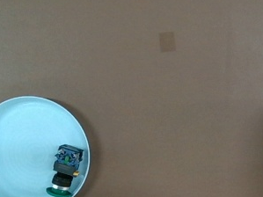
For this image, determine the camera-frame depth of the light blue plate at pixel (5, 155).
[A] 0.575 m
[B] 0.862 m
A

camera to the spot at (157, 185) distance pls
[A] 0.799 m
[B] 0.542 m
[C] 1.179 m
B

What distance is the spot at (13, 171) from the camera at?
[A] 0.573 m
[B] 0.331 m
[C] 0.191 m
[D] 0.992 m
A

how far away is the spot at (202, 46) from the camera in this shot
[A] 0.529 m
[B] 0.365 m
A

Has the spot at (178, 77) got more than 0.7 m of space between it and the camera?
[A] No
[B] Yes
A

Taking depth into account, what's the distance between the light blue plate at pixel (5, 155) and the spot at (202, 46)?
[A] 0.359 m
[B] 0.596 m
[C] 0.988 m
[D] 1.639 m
A

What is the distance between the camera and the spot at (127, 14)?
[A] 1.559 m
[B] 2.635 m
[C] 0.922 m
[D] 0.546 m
D

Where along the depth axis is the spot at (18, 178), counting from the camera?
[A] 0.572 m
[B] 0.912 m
A

